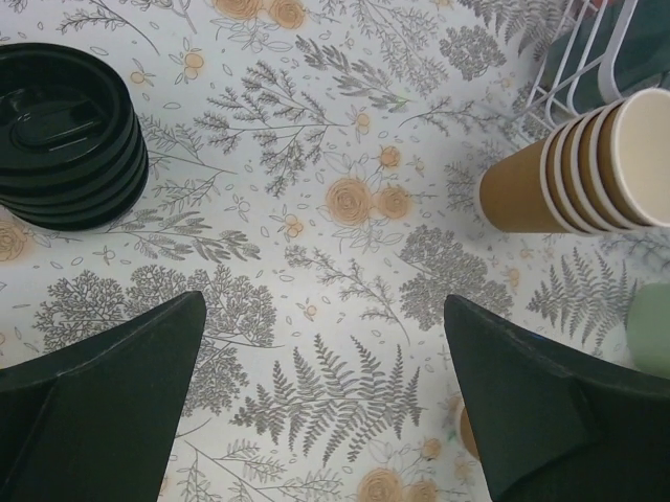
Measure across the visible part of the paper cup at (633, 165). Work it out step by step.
Real size ≈ 7.7 cm
Endpoints: (633, 95), (633, 222)
Size in the image = 222 - 95 = 127 px
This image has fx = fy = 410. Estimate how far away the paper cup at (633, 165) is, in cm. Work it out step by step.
Distance from the camera = focal length * real size / size in the image = 410 * 7.7 / 127 = 24.9 cm
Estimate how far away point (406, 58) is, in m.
0.36
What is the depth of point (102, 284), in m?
0.27
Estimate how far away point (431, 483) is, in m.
0.35
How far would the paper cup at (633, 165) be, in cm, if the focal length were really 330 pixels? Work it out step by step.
Distance from the camera = focal length * real size / size in the image = 330 * 7.7 / 127 = 20.0 cm
